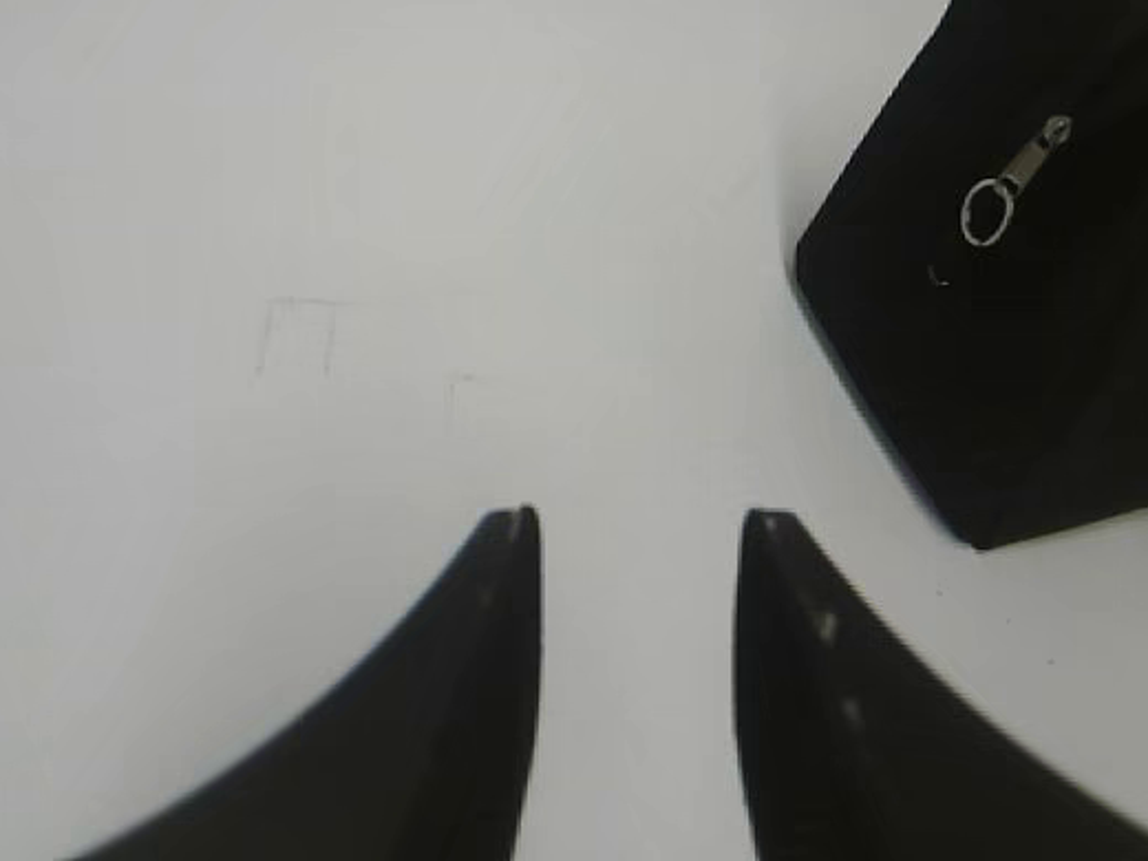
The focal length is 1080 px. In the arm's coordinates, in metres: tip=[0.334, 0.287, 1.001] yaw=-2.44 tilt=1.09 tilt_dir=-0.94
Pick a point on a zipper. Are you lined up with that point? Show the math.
Zipper: pixel (1016, 182)
Going straight down, the gripper lands: below the image
Gap right in the image ≈ 0.149 m
Gap up in the image ≈ 0.223 m
Image right, in the arm's axes = (cos(yaw), sin(yaw)) = (cos(-2.44), sin(-2.44)) = (-0.764, -0.645)
Image up, in the arm's axes = (-sin(yaw), cos(yaw)) = (0.645, -0.764)
Move = gap right · image right + gap up · image up = 0.149 · (-0.764, -0.645) + 0.223 · (0.645, -0.764) = (0.030, -0.266) m
Target = tip + move = (0.334, 0.287) + (0.030, -0.266) = (0.364, 0.021) m
Length of the move = √(0.030² + (-0.266)²) = 0.268 m
Lined up (within 0.02 m)? 0.268 ≥ 0.02, so no
